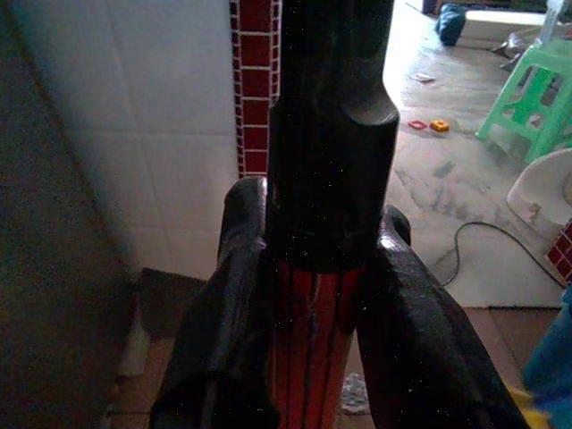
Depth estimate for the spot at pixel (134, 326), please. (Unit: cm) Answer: Somewhere near 81.0 cm.
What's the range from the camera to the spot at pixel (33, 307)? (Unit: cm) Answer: That's 50.0 cm.
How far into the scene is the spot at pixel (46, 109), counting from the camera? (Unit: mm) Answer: Somewhere near 544 mm.
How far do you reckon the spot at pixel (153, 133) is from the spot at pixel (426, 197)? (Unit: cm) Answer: The distance is about 100.0 cm.
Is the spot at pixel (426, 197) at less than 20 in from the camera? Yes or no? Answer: no
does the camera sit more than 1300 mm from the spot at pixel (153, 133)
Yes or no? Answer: no
